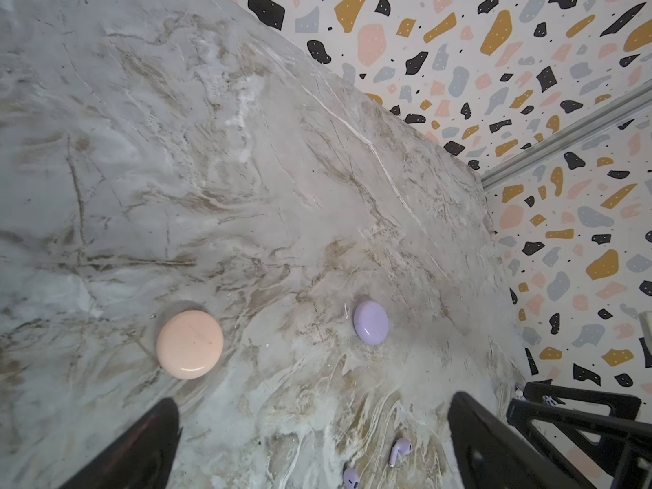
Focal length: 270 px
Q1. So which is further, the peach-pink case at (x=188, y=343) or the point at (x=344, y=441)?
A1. The point at (x=344, y=441).

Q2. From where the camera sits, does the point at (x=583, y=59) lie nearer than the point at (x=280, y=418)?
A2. No.

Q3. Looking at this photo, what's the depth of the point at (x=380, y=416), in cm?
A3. 31.6 cm.

